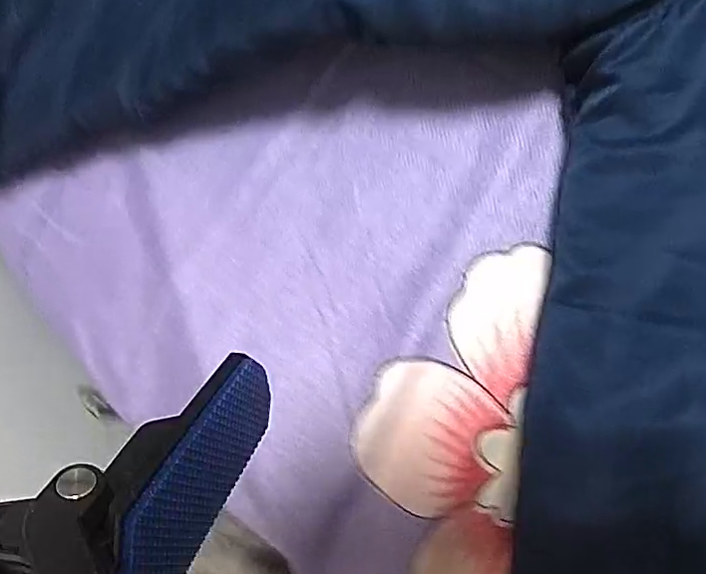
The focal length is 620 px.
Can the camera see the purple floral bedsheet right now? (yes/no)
Yes.
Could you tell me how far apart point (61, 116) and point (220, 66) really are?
Approximately 122 mm.
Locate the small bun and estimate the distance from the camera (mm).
I can't see the small bun here.
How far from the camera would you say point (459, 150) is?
Approximately 245 mm.
